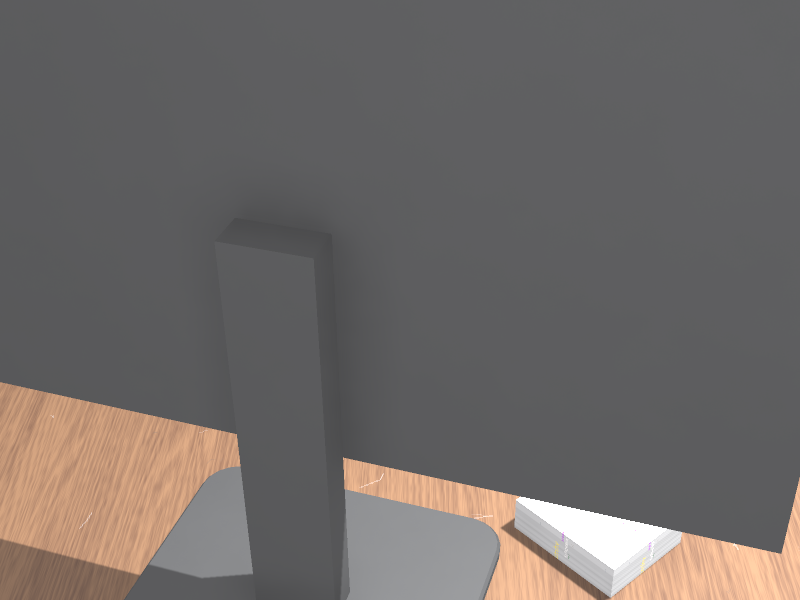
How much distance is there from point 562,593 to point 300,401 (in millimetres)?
245

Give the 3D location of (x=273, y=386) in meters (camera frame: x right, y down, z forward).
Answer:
(-0.070, 0.048, 0.656)

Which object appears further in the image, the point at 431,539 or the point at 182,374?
the point at 431,539

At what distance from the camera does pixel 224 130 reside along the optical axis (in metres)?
0.606

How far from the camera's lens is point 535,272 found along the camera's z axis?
1.942ft

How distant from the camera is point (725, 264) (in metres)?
0.556

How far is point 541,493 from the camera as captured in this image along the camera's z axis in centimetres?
67.1

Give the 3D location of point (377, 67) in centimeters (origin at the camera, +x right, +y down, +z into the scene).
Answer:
(-1.1, -10.9, 55.8)

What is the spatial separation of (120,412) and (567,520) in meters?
0.366

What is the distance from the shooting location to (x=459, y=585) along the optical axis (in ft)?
2.537

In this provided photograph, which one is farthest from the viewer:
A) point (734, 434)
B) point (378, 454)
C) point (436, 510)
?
point (436, 510)

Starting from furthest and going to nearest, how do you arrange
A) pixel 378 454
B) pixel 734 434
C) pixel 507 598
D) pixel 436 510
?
pixel 436 510
pixel 507 598
pixel 378 454
pixel 734 434

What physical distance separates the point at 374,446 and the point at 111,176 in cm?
21.3

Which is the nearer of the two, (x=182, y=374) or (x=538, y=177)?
(x=538, y=177)

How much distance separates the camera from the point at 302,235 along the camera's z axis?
617mm

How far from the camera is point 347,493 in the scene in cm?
84.5

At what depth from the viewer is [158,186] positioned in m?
0.639

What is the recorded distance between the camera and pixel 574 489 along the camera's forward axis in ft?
2.171

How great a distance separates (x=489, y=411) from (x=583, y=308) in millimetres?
91

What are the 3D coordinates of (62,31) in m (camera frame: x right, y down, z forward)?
(-0.171, -0.136, 0.605)

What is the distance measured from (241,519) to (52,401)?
22.1 cm

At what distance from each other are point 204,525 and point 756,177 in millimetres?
464
